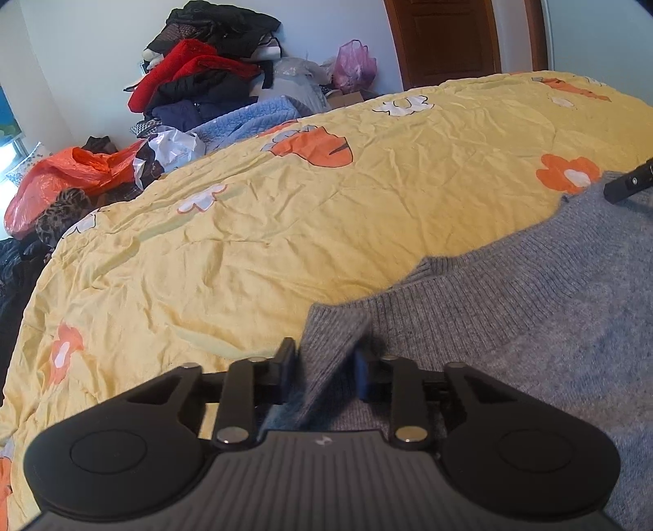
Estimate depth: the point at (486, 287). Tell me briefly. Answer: Approximately 16.0 cm.
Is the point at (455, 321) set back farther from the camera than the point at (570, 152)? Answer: No
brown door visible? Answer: Yes
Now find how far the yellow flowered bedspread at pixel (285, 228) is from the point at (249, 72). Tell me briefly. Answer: approx 155.1 cm
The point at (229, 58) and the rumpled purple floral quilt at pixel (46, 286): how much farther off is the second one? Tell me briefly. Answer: The camera can't see the rumpled purple floral quilt from here.
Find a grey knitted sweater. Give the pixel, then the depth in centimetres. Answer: (509, 326), 13.6 cm
